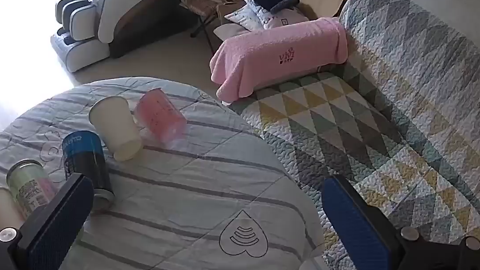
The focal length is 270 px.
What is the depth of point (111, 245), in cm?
31.3
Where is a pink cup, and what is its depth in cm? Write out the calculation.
Location: (155, 110)
Edges: (147, 127), (173, 105)
Size in the image = sqrt((173 - 147)**2 + (127 - 105)**2) = 34 px
True size ~ 5.6 cm
Distance from the camera = focal length * true size / size in the image = 270 * 5.6 / 34 = 44.5 cm
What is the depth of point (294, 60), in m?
1.057
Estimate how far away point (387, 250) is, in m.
0.059
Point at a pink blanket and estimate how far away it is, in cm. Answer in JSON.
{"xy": [251, 58], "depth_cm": 95.7}
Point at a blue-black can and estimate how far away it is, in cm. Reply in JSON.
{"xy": [83, 156], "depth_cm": 35.3}
